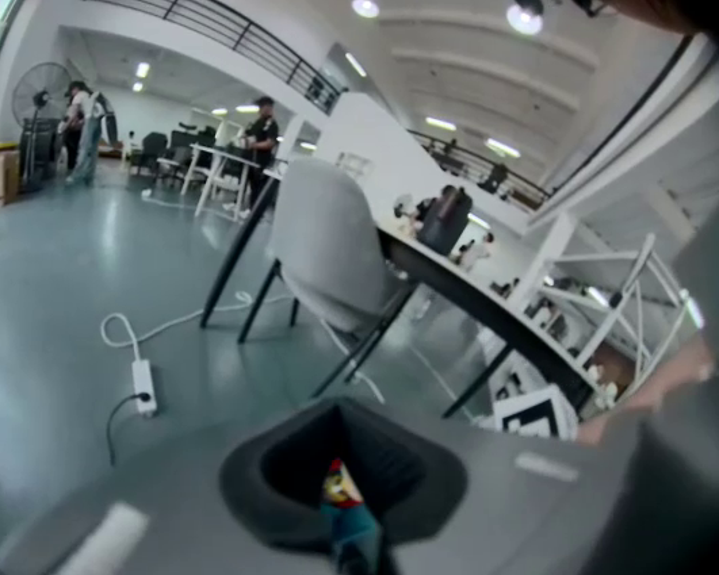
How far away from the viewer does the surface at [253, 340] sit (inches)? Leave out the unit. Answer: 33.7
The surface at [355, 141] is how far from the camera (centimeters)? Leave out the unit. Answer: 429.3
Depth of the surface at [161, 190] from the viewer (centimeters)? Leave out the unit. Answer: 196.0
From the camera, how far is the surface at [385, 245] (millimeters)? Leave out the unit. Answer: 438
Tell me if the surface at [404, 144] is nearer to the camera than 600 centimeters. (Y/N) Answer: Y.
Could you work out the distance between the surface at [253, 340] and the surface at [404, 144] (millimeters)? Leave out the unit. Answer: 4797
